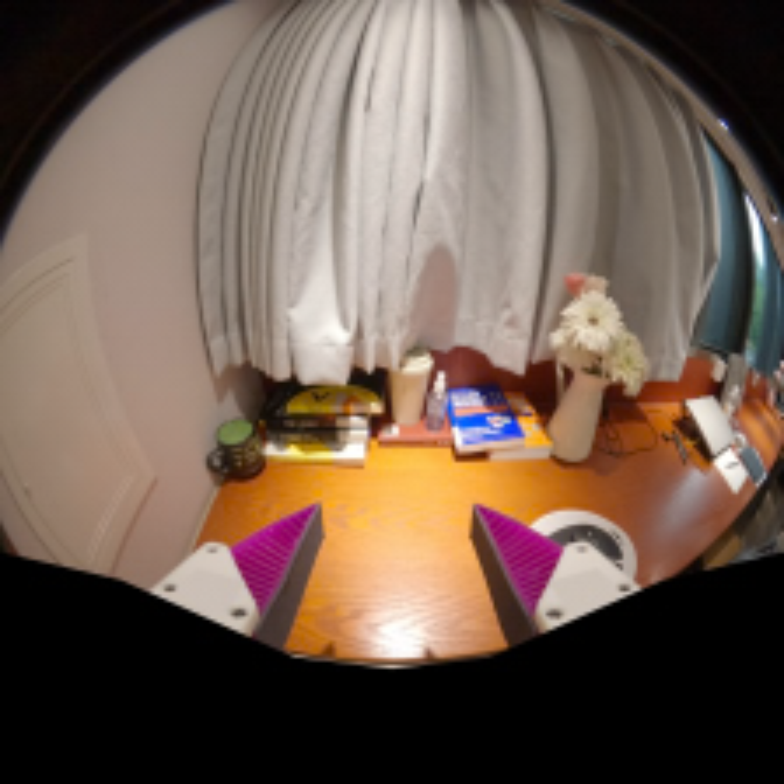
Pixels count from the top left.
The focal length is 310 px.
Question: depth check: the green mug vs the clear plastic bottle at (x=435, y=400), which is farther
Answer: clear plastic bottle

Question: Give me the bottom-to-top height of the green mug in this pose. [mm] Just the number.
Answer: 101

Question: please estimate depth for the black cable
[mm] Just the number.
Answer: 650

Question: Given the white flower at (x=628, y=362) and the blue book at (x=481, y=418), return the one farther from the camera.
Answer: blue book

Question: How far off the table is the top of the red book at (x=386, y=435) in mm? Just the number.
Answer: 27

